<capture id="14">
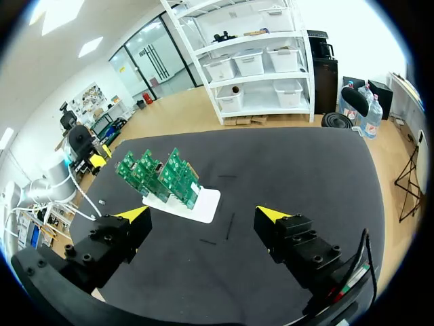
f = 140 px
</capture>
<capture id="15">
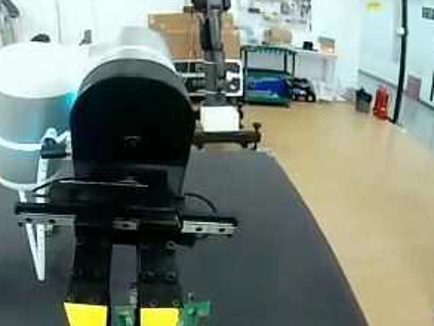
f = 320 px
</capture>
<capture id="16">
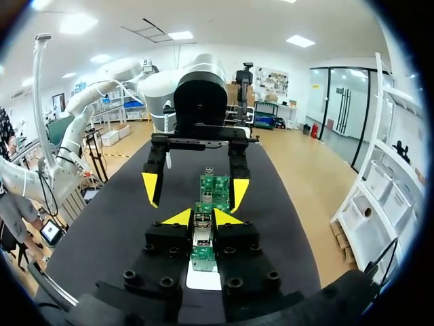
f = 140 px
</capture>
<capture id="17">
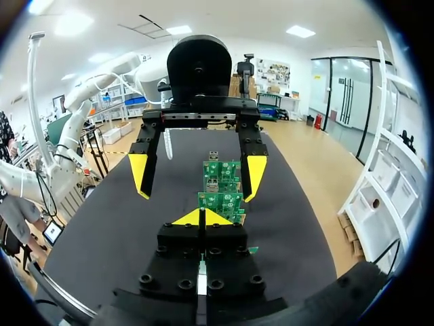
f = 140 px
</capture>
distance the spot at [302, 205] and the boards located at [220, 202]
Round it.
Between the spot at [302, 205] and the boards located at [220, 202], the distance is 27 cm.
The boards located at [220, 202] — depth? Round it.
Judging by eye, the boards located at [220, 202] are 19 cm from the camera.
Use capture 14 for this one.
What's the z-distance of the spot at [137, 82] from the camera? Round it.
The spot at [137, 82] appears at a camera distance of 385 cm.
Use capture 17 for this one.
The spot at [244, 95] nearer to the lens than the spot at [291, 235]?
no
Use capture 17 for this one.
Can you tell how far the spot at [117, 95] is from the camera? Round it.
The spot at [117, 95] lies at roughly 421 cm from the camera.
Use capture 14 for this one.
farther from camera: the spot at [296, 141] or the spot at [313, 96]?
Checking the spot at [296, 141] against the spot at [313, 96], the farther from the camera turns out to be the spot at [313, 96].
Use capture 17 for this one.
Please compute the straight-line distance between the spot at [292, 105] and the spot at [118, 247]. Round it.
The straight-line distance between the spot at [292, 105] and the spot at [118, 247] is 494 cm.
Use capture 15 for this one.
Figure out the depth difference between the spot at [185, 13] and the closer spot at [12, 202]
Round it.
The distance from the camera to the spot at [185, 13] minus the distance to the spot at [12, 202] comes out to 273 cm.
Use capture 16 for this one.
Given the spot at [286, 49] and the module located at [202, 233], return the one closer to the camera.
Looking at the spot at [286, 49] and the module located at [202, 233], the camera sits closer to the module located at [202, 233].
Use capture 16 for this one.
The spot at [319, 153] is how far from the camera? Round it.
In camera coordinates, the spot at [319, 153] has a depth of 245 cm.
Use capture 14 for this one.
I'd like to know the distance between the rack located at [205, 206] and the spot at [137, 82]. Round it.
The rack located at [205, 206] and the spot at [137, 82] sit about 497 cm from each other.
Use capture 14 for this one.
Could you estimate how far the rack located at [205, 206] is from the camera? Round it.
The distance from the camera to the rack located at [205, 206] is 31 cm.
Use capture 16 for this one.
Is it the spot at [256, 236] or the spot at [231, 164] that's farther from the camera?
Between the spot at [256, 236] and the spot at [231, 164], the one lying at greater depth is the spot at [231, 164].
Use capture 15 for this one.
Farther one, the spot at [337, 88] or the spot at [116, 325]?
Checking the spot at [337, 88] against the spot at [116, 325], the farther from the camera turns out to be the spot at [337, 88].
